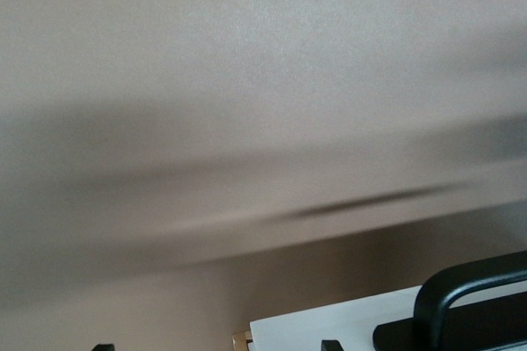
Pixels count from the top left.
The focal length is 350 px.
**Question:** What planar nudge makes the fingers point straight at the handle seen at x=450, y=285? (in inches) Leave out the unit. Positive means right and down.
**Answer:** (+4.2, -1.2)

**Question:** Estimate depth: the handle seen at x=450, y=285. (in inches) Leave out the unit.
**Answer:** 6.3

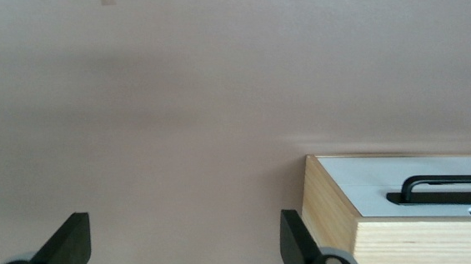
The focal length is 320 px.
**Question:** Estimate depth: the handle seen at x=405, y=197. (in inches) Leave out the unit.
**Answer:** 16.7

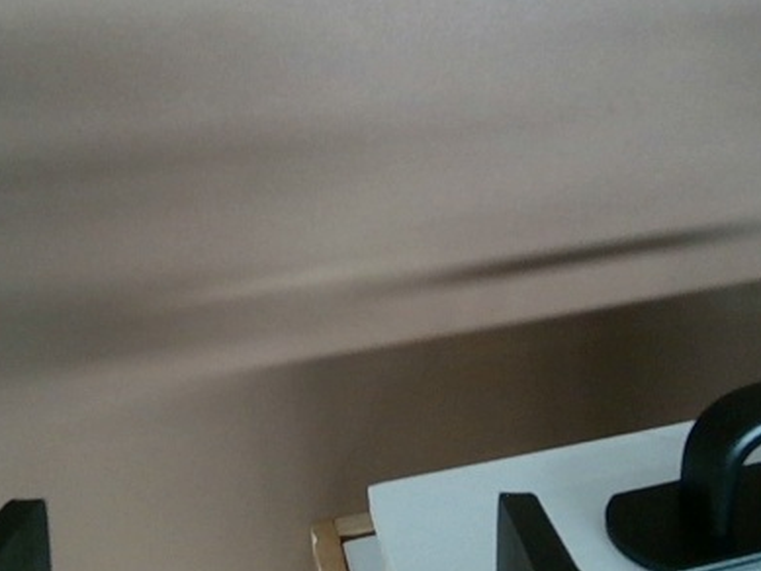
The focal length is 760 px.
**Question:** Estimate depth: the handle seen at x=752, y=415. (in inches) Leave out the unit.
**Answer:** 7.4

